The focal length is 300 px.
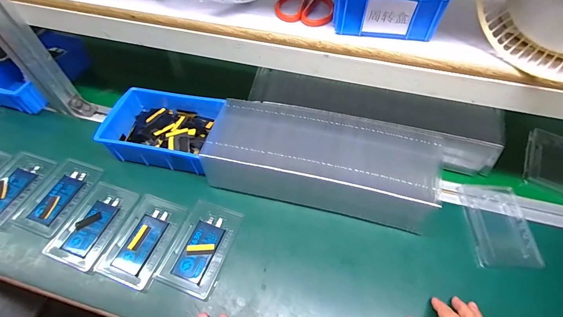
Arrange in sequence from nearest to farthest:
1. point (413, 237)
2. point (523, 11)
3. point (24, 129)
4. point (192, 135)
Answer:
point (523, 11)
point (413, 237)
point (192, 135)
point (24, 129)

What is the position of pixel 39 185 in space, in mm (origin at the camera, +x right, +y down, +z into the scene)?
(-405, 45, 508)

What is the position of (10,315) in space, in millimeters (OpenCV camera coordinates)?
(-549, 317, 612)

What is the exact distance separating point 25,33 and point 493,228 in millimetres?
795

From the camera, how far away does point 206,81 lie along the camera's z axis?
96.0 centimetres

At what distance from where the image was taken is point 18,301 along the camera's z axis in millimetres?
635

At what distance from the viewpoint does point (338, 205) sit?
47.4 centimetres

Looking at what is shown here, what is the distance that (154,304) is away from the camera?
41.2 centimetres

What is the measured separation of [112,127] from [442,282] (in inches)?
22.61

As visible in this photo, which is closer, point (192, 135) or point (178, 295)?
point (178, 295)

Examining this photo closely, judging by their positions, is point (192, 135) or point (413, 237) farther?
point (192, 135)

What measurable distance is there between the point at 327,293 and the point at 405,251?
0.14 metres

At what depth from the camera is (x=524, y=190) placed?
1.747 ft

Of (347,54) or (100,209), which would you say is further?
(100,209)

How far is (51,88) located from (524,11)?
2.353 ft

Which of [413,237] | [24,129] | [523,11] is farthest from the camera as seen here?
[24,129]

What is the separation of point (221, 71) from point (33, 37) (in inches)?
20.50

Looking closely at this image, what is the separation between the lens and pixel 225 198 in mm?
501

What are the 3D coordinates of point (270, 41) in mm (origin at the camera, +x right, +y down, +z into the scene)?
(-15, -153, 395)

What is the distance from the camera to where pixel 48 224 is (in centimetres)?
46.9

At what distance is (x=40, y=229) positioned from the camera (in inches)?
18.22

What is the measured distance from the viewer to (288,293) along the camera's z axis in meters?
0.42

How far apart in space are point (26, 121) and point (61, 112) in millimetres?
68
